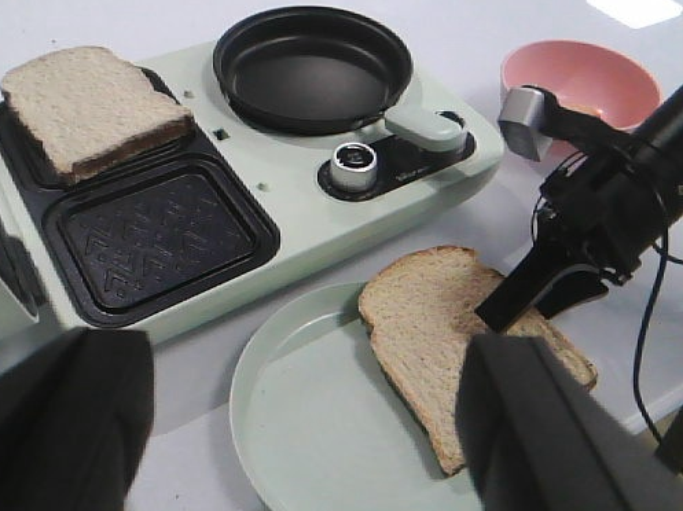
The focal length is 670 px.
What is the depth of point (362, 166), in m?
0.47
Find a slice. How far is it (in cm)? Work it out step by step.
Pixel: (88, 106)
Opposite edges: (28, 132), (148, 79)
Size in the image = √((148 − 28)² + (132 − 79)²) = 131 px
Actual size ≈ 10.0 cm
Distance = focal length × actual size / size in the image = 670 × 10.0 / 131 = 51.1 cm
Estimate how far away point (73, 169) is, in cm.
46.9
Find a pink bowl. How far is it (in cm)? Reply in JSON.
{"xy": [592, 80], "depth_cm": 62.9}
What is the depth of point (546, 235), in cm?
40.2
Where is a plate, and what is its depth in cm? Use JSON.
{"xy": [336, 456], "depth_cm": 40.4}
